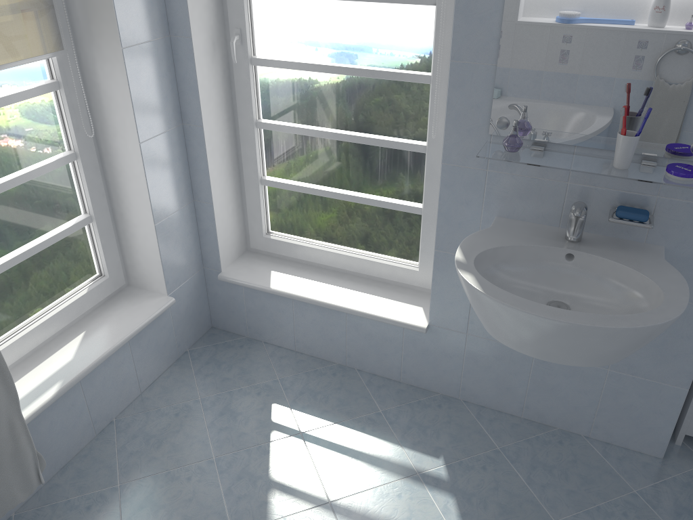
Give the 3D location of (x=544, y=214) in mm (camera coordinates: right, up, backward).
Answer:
(641, 148, -1943)

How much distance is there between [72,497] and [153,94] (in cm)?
145

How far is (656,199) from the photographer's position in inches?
70.1

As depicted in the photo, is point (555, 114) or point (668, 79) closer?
point (668, 79)

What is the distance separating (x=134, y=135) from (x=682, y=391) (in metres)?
2.11

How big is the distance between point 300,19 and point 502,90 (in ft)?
2.73

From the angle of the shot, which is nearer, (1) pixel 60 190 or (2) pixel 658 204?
(2) pixel 658 204

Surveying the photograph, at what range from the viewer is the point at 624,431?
2205 millimetres

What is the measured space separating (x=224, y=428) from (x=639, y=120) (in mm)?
1785

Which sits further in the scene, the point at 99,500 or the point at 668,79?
the point at 99,500

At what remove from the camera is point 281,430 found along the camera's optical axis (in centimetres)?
232

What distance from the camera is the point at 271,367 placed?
8.65ft

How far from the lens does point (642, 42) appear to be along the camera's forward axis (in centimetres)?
160

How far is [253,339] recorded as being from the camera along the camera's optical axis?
2805 millimetres

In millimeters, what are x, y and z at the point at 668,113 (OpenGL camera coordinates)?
(888, 404, -1656)

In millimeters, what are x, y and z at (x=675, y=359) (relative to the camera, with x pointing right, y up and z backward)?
(1090, -331, -1990)

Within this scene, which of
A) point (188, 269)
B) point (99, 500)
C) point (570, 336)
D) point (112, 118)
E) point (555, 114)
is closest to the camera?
point (570, 336)

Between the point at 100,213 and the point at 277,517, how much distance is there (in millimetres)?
1310

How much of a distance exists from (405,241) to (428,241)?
0.36 feet

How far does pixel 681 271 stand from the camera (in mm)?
1847

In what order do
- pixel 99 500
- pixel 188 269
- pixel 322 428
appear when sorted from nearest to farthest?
pixel 99 500 < pixel 322 428 < pixel 188 269

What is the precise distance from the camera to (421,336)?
7.84ft

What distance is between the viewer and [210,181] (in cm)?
247
